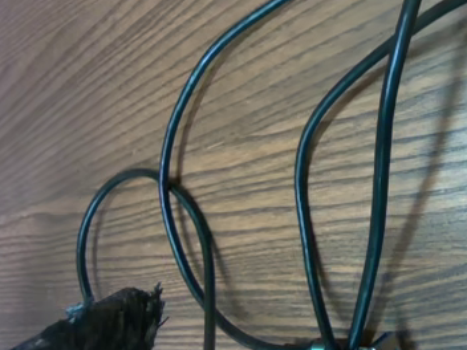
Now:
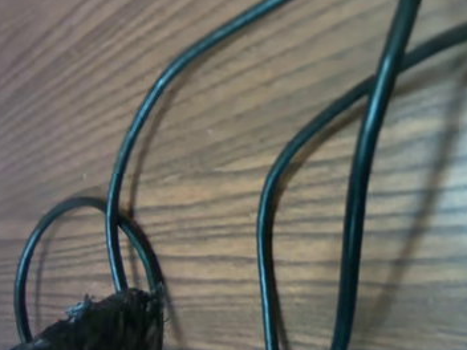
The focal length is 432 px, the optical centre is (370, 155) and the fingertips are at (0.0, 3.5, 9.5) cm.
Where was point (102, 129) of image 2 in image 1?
[149, 109]
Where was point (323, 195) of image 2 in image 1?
[350, 146]
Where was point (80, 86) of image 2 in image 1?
[126, 73]
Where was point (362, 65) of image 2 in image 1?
[379, 34]
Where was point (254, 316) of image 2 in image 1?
[294, 255]
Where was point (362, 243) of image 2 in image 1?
[389, 183]
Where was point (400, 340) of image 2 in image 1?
[421, 259]
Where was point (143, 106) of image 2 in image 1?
[188, 83]
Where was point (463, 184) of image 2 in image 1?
out of view
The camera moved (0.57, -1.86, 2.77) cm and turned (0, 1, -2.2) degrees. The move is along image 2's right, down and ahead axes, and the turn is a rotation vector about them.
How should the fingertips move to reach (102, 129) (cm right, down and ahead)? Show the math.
Match in image 1: (149, 109)
Lens distortion: small
Without the rotation = (149, 109) rotated by (0, -1, 2.2) degrees = (141, 100)
Parallax in x = 141 - 102 = 39 px
Pixels from centre = 141 - 370 = -229 px
Depth = (focal length × move right - pixels from centre × move ahead) / parallax = (432 × 0.57 - (-229) × 2.77) / 39 = (246.24 - (-634.33)) / 39 = 880.57 / 39 = 22.6 cm
Right of the camera ≈ -14.2 cm
Down from the camera ≈ -1.4 cm
From the fingertips = (right, down, depth) - fingertips = (-14.2, -1.4, 22.6) - (0.0, 3.5, 9.5) = (-14.2, -4.9, 13.1) cm
Is that point where the fingertips would close? no
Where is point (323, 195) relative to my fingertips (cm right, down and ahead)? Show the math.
Match in image 1: (350, 146)
Lens distortion: small
Without the rotation = (350, 146) rotated by (0, -1, 2.2) degrees = (343, 145)
Parallax in y = 145 - 195 = -50 px
Pixels from centre = 145 - 155 = -10 px
Depth = (focal length × move down - pixels from centre × move ahead) / parallax = (432 × (-1.86) - (-10) × 2.77) / (-50) = (-803.52 - (-27.7)) / (-50) = -775.82 / (-50) = 15.5 cm
Right of the camera = (x - centre x) × depth / focal length = (323 - 370) × 15.5 / 432 = -1.7 cm
Down from the camera = (y - centre y) × depth / focal length = (195 - 155) × 15.5 / 432 = 1.4 cm
From the fingertips = (right, down, depth) - fingertips = (-1.7, 1.4, 15.5) - (0.0, 3.5, 9.5) = (-1.7, -2.1, 6.0) cm
Is that point where the fingertips would close? no
